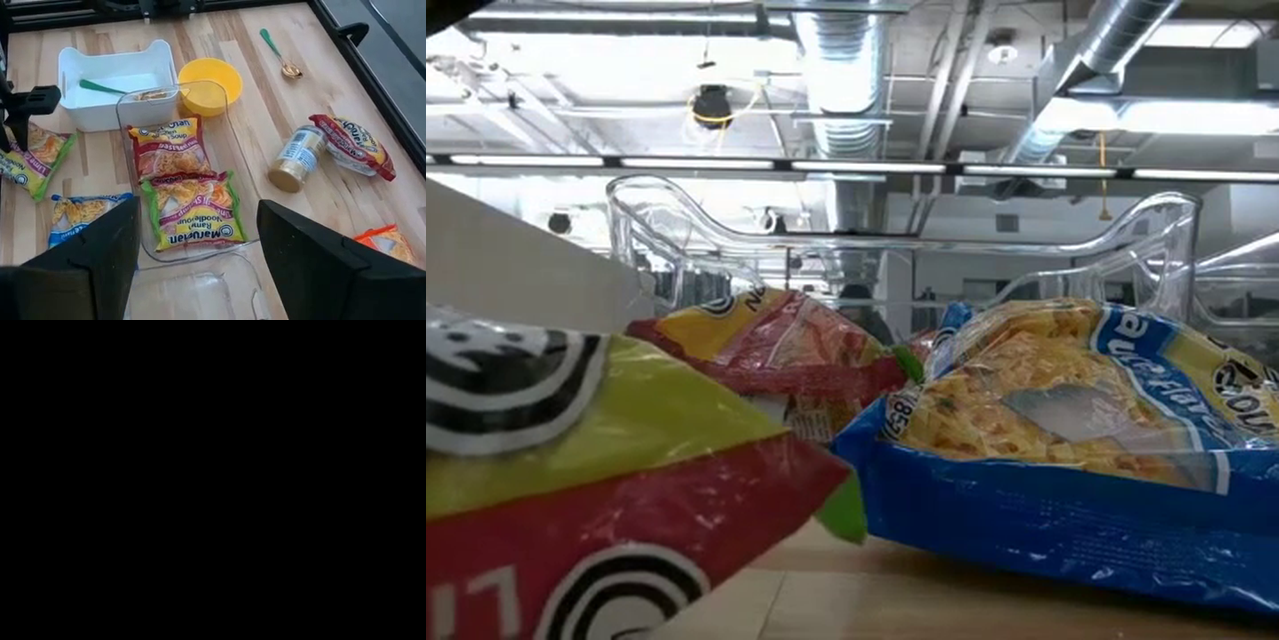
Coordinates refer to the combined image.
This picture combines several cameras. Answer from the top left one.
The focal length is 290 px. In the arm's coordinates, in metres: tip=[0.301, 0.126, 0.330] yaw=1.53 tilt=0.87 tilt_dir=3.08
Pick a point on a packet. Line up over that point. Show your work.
Packet: pixel (26, 167)
Where the gripper would land: (175, 291)
Offset right in the picture ≈ -0.237 m
Offset up in the picture ≈ 0.174 m
Picture right, in the arm's axes = (cos(yaw), sin(yaw)) = (cos(1.53), sin(1.53)) = (0.041, 0.999)
Picture up, in the arm's axes = (-sin(yaw), cos(yaw)) = (-0.999, 0.041)
Move = offset right × picture right + offset up × picture up = -0.237 × (0.041, 0.999) + 0.174 × (-0.999, 0.041) = (-0.184, -0.230) m
Goal = tip + move = (0.301, 0.126) + (-0.184, -0.230) = (0.117, -0.104) m
Length of the move = √((-0.184)² + (-0.230)²) = 0.295 m
Lined up before moving (within 0.02 m)? 0.295 ≥ 0.02, so no
